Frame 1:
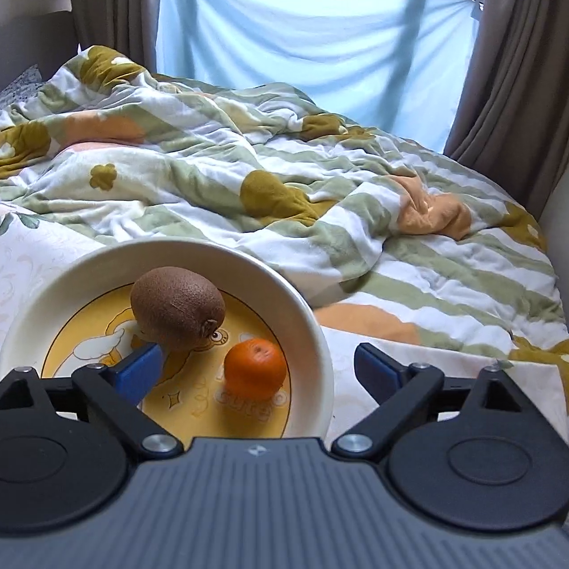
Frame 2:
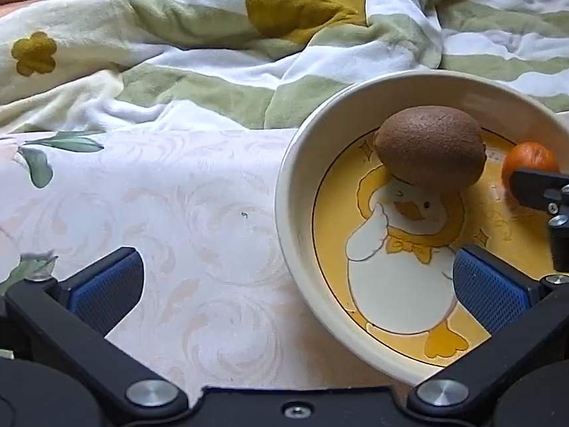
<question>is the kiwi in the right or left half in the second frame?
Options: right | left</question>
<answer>right</answer>
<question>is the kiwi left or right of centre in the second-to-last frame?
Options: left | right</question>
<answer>left</answer>
